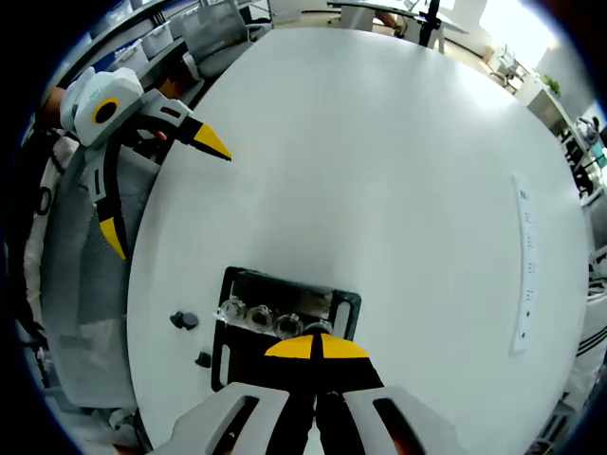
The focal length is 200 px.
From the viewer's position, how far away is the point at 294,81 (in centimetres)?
25.9

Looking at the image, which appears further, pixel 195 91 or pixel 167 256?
pixel 195 91

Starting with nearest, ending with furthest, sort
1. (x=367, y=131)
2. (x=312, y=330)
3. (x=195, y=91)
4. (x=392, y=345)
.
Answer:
(x=312, y=330) → (x=392, y=345) → (x=367, y=131) → (x=195, y=91)

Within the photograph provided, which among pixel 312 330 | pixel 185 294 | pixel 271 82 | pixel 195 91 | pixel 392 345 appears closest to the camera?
pixel 312 330

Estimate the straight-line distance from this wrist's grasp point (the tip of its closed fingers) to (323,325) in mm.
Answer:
7

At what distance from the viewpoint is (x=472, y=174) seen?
0.210 metres

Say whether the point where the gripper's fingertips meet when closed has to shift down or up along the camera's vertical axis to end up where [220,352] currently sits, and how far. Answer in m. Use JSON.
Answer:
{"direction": "down", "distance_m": 0.058}

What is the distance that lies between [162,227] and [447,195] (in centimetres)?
36.9

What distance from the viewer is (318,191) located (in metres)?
0.212

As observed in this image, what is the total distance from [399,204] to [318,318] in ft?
0.485

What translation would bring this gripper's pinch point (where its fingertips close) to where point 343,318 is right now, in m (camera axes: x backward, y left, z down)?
(-0.057, -0.026, 0.013)

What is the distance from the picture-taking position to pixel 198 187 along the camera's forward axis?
0.223m

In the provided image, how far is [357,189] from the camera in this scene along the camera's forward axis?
21.1 cm

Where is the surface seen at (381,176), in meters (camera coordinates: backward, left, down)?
(-0.213, -0.079, -0.074)

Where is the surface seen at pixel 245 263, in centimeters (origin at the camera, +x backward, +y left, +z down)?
(-20.0, 7.0, 2.3)

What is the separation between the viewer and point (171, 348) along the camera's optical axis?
0.599ft

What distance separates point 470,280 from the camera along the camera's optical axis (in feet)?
0.600

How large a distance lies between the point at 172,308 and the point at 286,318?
0.164m

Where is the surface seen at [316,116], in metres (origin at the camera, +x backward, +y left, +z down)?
(-0.237, -0.005, -0.171)

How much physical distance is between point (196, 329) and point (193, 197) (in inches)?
6.33

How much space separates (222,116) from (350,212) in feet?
0.823

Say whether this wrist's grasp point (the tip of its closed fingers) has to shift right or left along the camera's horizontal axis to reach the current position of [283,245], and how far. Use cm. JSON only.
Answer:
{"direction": "left", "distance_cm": 3.4}

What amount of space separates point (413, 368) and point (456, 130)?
0.347 meters

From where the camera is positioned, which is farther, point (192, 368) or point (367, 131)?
point (367, 131)

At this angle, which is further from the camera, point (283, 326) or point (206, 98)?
point (206, 98)

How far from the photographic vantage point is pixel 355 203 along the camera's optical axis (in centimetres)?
20.8

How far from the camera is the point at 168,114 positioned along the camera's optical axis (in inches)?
5.28
